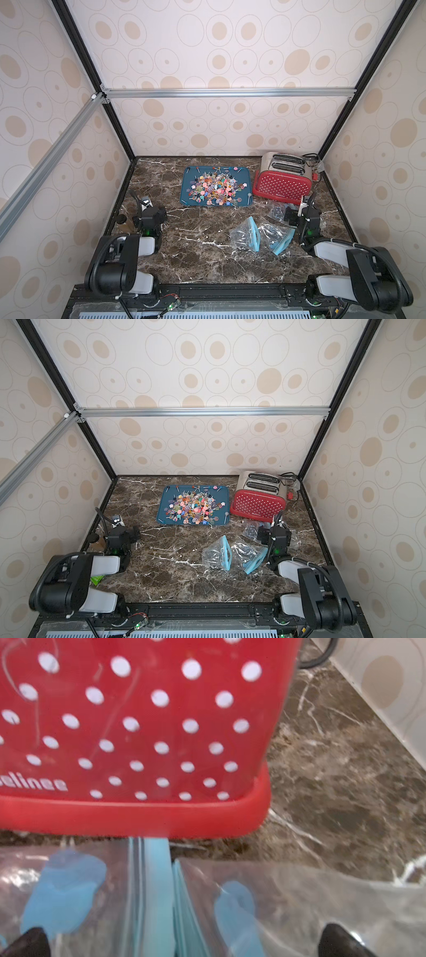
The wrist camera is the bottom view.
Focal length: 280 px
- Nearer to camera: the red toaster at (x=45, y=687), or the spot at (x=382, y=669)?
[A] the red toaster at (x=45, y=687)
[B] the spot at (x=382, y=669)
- A
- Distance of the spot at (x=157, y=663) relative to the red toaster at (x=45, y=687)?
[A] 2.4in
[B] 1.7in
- B
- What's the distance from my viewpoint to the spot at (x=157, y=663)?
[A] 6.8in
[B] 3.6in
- B
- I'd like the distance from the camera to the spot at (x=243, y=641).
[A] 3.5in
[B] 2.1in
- A
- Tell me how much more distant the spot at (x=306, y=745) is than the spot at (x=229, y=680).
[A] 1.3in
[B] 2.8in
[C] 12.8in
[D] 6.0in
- D
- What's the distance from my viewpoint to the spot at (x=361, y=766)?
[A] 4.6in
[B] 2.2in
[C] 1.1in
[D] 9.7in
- D
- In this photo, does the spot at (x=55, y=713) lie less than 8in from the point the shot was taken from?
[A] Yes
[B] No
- A
